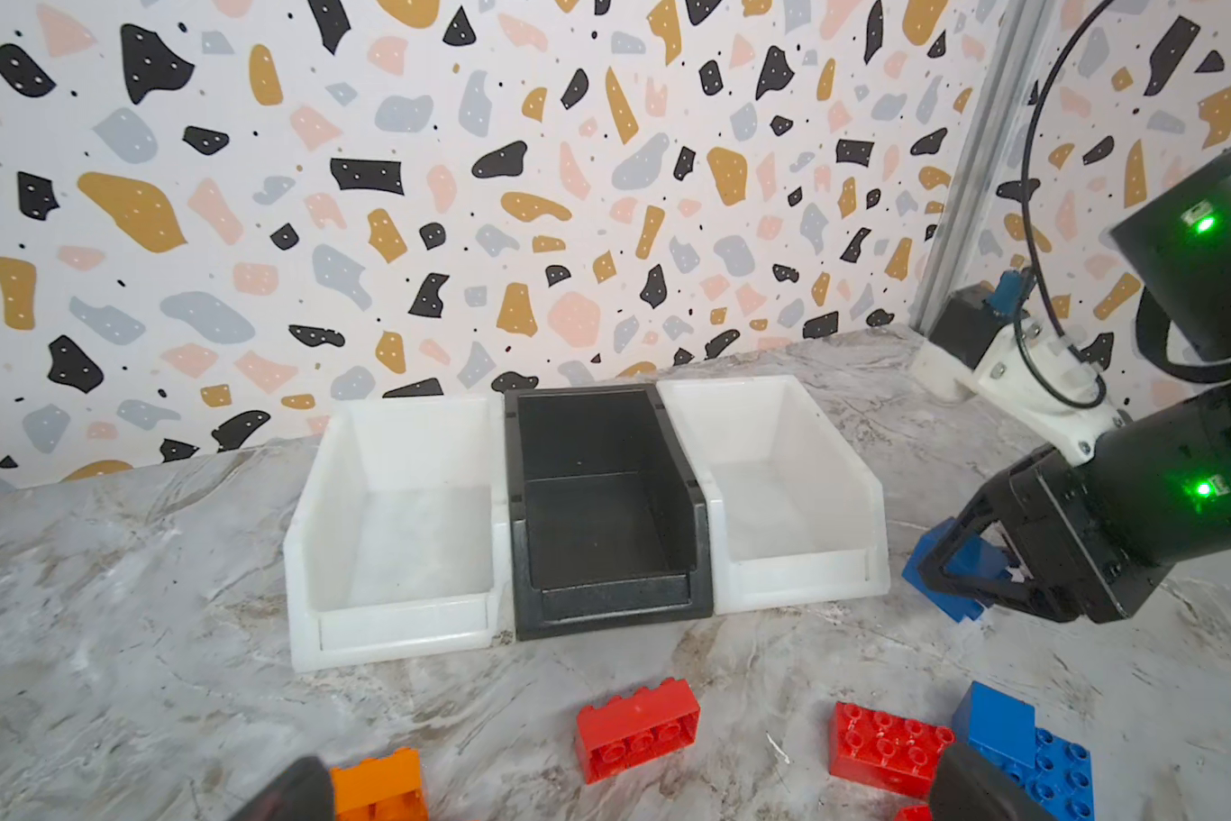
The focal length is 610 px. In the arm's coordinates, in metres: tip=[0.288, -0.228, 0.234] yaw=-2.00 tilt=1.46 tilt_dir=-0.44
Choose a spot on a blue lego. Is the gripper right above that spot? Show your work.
Blue lego: at (980, 559)
Where the gripper would land: below the picture
Error right in the picture ≈ 0.202 m
Error up in the picture ≈ 0.191 m
Picture right, in the arm's axes = (cos(yaw), sin(yaw)) = (cos(-2.00), sin(-2.00)) = (-0.416, -0.909)
Picture up, in the arm's axes = (-sin(yaw), cos(yaw)) = (0.909, -0.416)
Move = error right * picture right + error up * picture up = 0.202 * (-0.416, -0.909) + 0.191 * (0.909, -0.416) = (0.090, -0.263) m
New position = tip + move = (0.288, -0.228) + (0.090, -0.263) = (0.378, -0.491) m
Distance to move = sqrt(0.090^2 + (-0.263)^2) = 0.278 m
Lined up (within 0.02 m)? 0.278 >= 0.02, so no
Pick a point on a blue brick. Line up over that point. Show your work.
Blue brick: at (993, 720)
Where the gripper would land: below the picture
Error right in the picture ≈ 0.211 m
Error up in the picture ≈ 0.145 m
Picture right, in the arm's axes = (cos(yaw), sin(yaw)) = (cos(-2.00), sin(-2.00)) = (-0.416, -0.909)
Picture up, in the arm's axes = (-sin(yaw), cos(yaw)) = (0.909, -0.416)
Move = error right * picture right + error up * picture up = 0.211 * (-0.416, -0.909) + 0.145 * (0.909, -0.416) = (0.044, -0.252) m
New position = tip + move = (0.288, -0.228) + (0.044, -0.252) = (0.332, -0.480) m
Distance to move = sqrt(0.044^2 + (-0.252)^2) = 0.256 m
Already lined up (within 0.02 m)? 0.256 >= 0.02, so no
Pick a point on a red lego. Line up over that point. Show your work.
Red lego: at (626, 731)
Where the gripper would land: below the picture
Error right in the picture ≈ 0.012 m
Error up in the picture ≈ 0.135 m
Picture right, in the arm's axes = (cos(yaw), sin(yaw)) = (cos(-2.00), sin(-2.00)) = (-0.416, -0.909)
Picture up, in the arm's axes = (-sin(yaw), cos(yaw)) = (0.909, -0.416)
Move = error right * picture right + error up * picture up = 0.012 * (-0.416, -0.909) + 0.135 * (0.909, -0.416) = (0.118, -0.067) m
New position = tip + move = (0.288, -0.228) + (0.118, -0.067) = (0.406, -0.295) m
Distance to move = sqrt(0.118^2 + (-0.067)^2) = 0.136 m
Already lined up (within 0.02 m)? 0.136 >= 0.02, so no
